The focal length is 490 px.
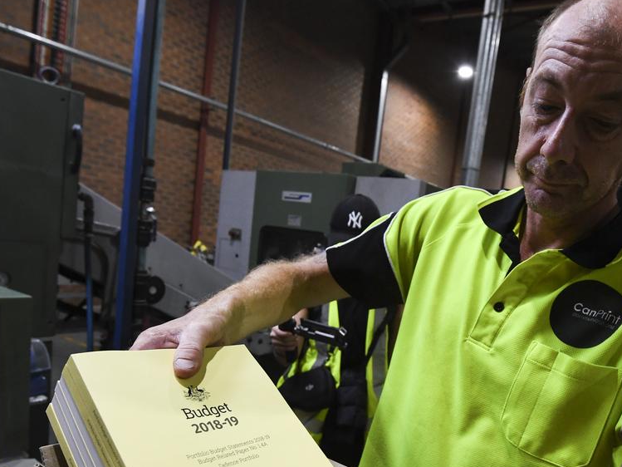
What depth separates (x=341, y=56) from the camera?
7722 millimetres

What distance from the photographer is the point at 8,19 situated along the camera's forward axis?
4.71 meters

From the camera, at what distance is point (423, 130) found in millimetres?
9220

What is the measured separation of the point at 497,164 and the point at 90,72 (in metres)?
8.45

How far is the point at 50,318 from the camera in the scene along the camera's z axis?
7.33ft

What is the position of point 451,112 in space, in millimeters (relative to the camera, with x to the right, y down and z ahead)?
(2930, -2495, 9957)

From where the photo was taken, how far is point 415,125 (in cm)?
896

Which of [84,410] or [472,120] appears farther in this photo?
[472,120]

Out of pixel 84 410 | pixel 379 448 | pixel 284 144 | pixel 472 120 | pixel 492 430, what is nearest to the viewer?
pixel 84 410

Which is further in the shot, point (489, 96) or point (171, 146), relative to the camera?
point (171, 146)

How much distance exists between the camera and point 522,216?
3.43 feet

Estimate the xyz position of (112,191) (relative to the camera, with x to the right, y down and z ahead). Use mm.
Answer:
(-2070, -436, 5493)

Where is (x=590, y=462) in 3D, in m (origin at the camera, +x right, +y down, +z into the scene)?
(0.48, 0.40, 0.78)

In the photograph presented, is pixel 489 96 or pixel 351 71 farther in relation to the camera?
pixel 351 71

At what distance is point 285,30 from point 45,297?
5.67 metres

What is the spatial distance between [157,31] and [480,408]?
2.22 meters

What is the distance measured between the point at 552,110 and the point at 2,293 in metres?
1.27

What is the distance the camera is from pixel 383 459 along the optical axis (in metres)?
1.04

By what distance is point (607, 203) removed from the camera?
953 mm

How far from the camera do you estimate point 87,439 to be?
24.4 inches

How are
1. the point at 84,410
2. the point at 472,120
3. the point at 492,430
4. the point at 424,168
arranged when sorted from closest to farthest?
the point at 84,410
the point at 492,430
the point at 472,120
the point at 424,168

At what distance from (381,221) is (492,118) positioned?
10246 millimetres

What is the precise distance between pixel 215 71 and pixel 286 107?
1.18m
